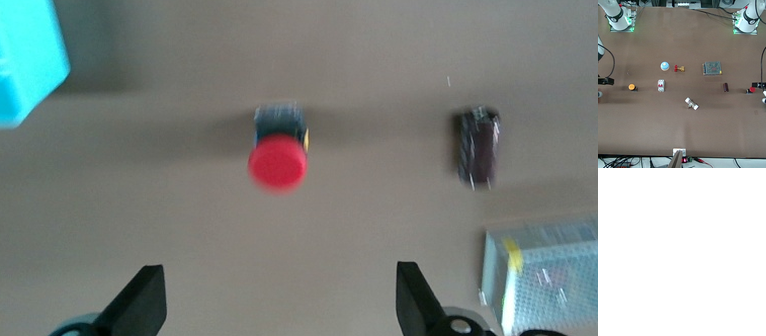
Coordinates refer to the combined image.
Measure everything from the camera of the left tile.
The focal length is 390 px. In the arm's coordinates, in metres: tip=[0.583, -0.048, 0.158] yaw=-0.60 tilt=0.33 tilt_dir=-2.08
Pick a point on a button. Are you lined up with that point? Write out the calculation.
Button: pixel (278, 162)
Going straight down, the gripper lands at: (285, 161)
Error right in the picture: about -0.004 m
Error up in the picture: about -0.001 m
Picture right, in the arm's axes = (cos(yaw), sin(yaw)) = (cos(-0.60), sin(-0.60)) = (0.825, -0.565)
Picture up, in the arm's axes = (-sin(yaw), cos(yaw)) = (0.565, 0.825)
Move = error right * picture right + error up * picture up = -0.004 * (0.825, -0.565) + (-0.001) * (0.565, 0.825) = (-0.004, 0.001) m
Goal = tip + move = (0.583, -0.048) + (-0.004, 0.001) = (0.579, -0.047) m
Distance to move = sqrt((-0.004)^2 + 0.001^2) = 0.004 m
Lined up (within 0.02 m)? 0.004 < 0.02, so yes
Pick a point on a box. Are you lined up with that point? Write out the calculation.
Box: pixel (16, 29)
Going straight down, the gripper lands at: (285, 161)
Error right in the picture: about -0.160 m
Error up in the picture: about 0.083 m
Picture right, in the arm's axes = (cos(yaw), sin(yaw)) = (cos(-0.60), sin(-0.60)) = (0.825, -0.565)
Picture up, in the arm's axes = (-sin(yaw), cos(yaw)) = (0.565, 0.825)
Move = error right * picture right + error up * picture up = -0.160 * (0.825, -0.565) + 0.083 * (0.565, 0.825) = (-0.085, 0.159) m
Goal = tip + move = (0.583, -0.048) + (-0.085, 0.159) = (0.498, 0.111) m
Distance to move = sqrt((-0.085)^2 + 0.159^2) = 0.180 m
Lined up (within 0.02 m)? 0.180 >= 0.02, so no
